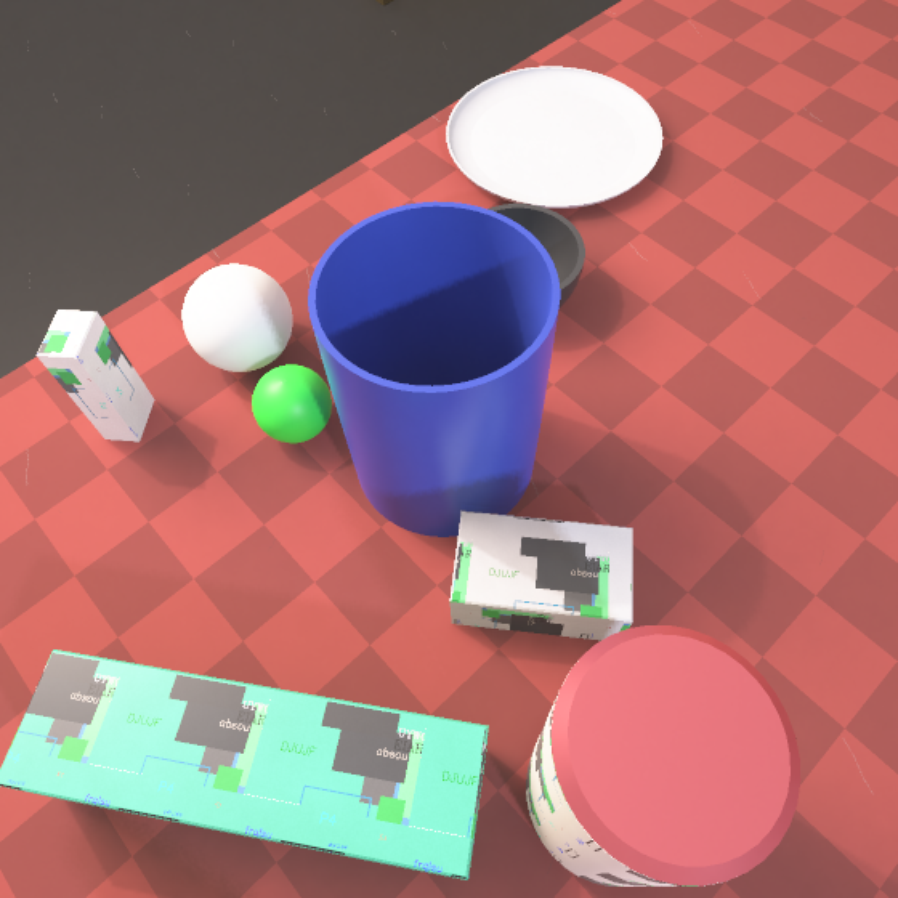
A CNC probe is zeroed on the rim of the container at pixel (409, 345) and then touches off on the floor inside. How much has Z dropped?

0.122 meters

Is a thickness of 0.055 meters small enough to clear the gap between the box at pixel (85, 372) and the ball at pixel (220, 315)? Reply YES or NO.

NO

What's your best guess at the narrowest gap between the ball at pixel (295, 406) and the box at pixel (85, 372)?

0.063 meters

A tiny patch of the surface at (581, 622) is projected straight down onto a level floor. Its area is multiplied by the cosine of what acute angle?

89 deg

